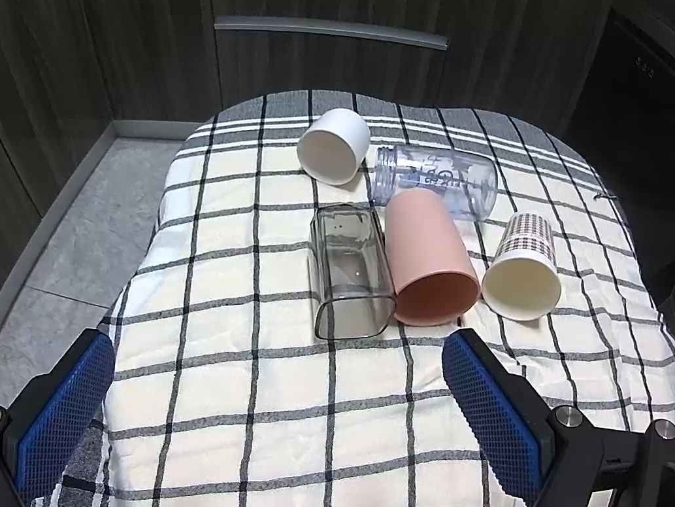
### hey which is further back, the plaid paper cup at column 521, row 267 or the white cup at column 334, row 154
The white cup.

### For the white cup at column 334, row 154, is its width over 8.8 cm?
No.

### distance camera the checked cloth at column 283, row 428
26.4 cm.

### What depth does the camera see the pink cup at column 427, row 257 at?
28.5 cm.

